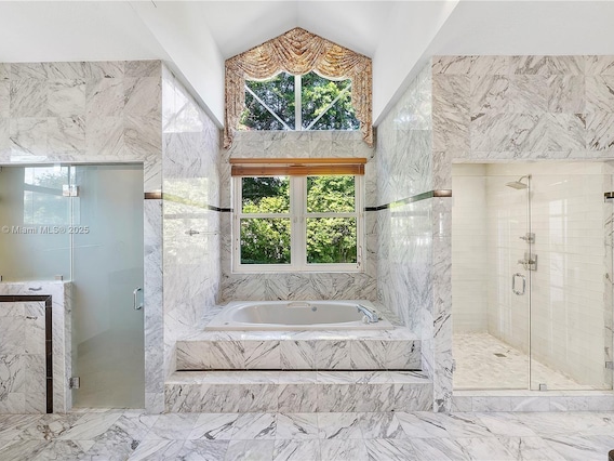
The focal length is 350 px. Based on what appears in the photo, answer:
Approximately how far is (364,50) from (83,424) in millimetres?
4085

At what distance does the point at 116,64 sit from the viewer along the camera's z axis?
2341mm

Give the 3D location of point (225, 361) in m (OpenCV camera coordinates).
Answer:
(-0.61, 0.98, 2.58)

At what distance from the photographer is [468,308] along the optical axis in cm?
282

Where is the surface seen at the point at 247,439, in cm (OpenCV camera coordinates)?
(-36, 124, 205)

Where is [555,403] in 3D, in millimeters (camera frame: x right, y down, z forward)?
(1690, 1177, 2432)

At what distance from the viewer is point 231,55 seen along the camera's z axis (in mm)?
3786

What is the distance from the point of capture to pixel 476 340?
2.84 meters

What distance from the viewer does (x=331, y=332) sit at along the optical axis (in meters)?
2.77

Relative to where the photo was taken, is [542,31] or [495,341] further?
[495,341]

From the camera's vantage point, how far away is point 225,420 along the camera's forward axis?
2255mm

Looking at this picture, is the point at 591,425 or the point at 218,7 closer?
the point at 591,425

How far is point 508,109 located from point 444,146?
20.3 inches

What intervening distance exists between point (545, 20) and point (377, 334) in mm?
2266

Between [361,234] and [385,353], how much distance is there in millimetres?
1713

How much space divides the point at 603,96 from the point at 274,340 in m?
2.88

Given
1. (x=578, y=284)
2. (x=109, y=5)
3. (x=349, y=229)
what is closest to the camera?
(x=109, y=5)

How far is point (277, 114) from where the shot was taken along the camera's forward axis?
408 cm

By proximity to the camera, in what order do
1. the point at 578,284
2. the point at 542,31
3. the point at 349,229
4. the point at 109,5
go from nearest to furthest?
the point at 109,5
the point at 542,31
the point at 578,284
the point at 349,229

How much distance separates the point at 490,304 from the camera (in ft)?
9.68

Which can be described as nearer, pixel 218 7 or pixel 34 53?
pixel 34 53

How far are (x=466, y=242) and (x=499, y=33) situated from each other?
155 cm

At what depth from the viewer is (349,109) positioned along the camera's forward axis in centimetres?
406
